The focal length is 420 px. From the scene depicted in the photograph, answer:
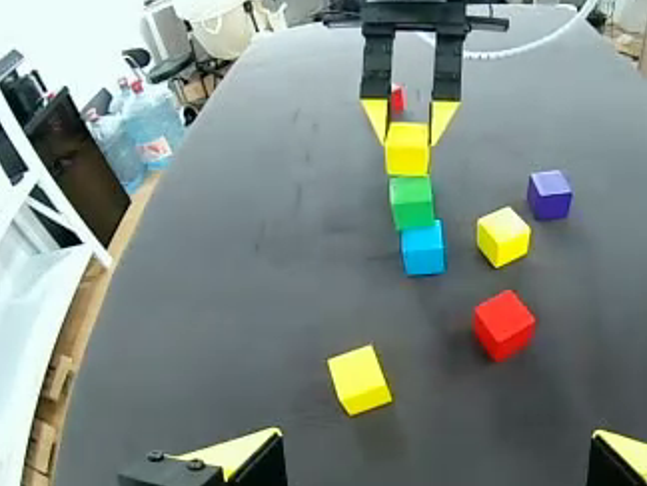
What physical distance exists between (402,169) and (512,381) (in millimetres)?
171

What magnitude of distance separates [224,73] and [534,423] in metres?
2.457

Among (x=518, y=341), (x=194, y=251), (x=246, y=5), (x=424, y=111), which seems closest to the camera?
(x=518, y=341)

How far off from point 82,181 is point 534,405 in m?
1.948

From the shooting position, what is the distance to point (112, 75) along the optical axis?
89.54 inches

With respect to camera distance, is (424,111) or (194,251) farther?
(424,111)

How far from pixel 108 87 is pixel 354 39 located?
2.189 metres

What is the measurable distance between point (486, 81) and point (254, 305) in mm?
415

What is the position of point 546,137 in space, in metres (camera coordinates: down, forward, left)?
(-0.122, 0.404, -0.236)

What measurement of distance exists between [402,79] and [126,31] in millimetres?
2664

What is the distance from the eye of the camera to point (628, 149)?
14.31 inches

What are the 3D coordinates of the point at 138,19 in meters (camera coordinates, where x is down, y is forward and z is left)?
(-1.554, 2.471, 1.400)

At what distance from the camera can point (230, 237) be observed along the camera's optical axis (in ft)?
1.364

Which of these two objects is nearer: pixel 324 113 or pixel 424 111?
pixel 424 111

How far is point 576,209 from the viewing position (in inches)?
12.84

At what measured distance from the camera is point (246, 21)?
1.958 meters

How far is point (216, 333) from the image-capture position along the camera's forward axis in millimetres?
340

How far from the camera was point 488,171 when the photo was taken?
15.20 inches

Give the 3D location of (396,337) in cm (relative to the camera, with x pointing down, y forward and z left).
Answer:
(6.7, 29.2, -5.1)

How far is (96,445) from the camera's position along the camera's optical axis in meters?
0.298

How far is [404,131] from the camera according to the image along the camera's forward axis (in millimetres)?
304

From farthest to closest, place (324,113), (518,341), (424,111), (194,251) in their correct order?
(324,113) > (424,111) > (194,251) > (518,341)

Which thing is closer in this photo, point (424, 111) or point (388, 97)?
point (388, 97)
